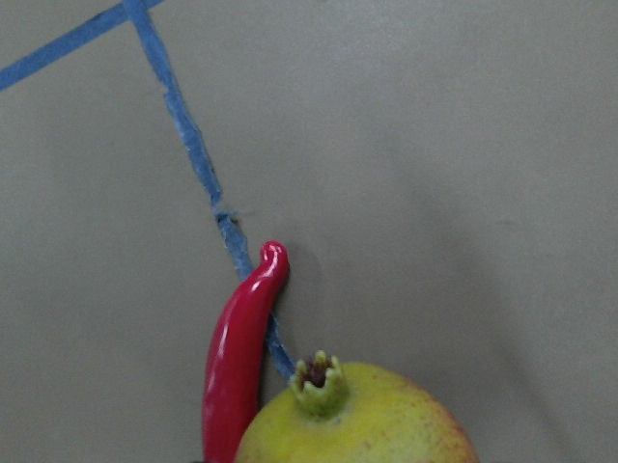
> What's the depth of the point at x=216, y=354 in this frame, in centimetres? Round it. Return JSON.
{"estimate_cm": 18}
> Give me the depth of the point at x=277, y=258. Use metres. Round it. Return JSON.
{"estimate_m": 0.19}
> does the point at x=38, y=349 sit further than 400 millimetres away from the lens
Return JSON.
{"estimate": false}
